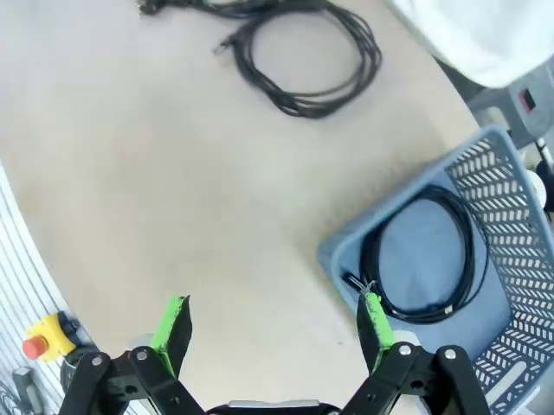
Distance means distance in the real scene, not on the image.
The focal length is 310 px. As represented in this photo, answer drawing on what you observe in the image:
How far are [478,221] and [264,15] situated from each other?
37.8cm

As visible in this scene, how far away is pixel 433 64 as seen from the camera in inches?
14.31

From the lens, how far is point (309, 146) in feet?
1.154

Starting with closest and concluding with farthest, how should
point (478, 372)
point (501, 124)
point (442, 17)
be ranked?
point (442, 17) → point (478, 372) → point (501, 124)

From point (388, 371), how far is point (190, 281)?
29.2 cm

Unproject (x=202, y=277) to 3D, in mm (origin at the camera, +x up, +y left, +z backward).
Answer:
(-71, 85, -342)

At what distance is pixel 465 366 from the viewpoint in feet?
0.257

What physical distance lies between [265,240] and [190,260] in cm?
8.7

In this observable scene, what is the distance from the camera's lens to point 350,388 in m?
0.349

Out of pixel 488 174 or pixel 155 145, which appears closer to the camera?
pixel 488 174

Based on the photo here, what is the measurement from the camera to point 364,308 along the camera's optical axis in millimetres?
124

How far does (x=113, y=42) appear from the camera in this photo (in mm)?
339

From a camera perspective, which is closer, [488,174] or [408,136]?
[488,174]

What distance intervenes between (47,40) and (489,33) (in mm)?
625

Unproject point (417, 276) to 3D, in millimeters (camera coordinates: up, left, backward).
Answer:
(-76, -173, -354)

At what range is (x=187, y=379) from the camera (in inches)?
13.29

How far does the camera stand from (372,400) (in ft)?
0.238

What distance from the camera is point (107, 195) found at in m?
0.337

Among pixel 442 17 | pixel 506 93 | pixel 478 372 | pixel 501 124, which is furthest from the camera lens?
pixel 501 124

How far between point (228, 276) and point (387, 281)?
0.613 feet

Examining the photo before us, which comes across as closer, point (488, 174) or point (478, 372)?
point (488, 174)

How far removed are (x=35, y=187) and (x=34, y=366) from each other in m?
0.415

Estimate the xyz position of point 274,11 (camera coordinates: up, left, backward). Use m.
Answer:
(0.255, 0.003, -0.335)
